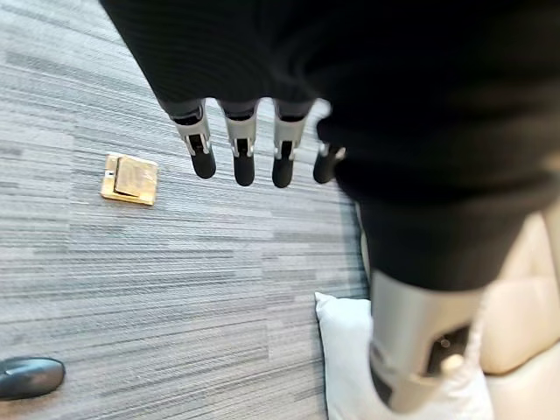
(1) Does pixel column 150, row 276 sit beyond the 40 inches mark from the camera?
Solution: No
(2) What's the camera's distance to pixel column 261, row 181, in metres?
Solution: 0.833 metres
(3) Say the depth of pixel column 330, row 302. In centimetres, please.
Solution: 81.3 centimetres
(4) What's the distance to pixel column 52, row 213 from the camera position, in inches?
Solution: 21.4 inches
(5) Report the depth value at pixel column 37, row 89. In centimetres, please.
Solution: 56.9 centimetres
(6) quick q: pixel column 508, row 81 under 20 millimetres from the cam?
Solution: No
